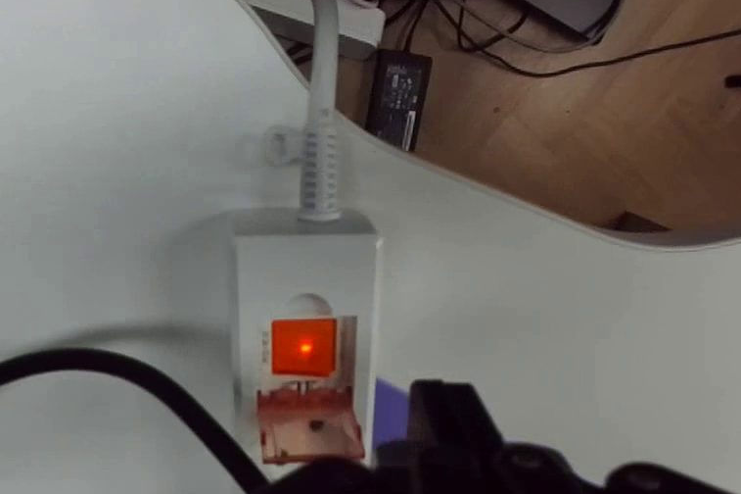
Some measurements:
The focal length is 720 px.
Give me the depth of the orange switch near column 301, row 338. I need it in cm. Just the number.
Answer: 23.6
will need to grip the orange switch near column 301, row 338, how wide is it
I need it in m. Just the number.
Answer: 0.021
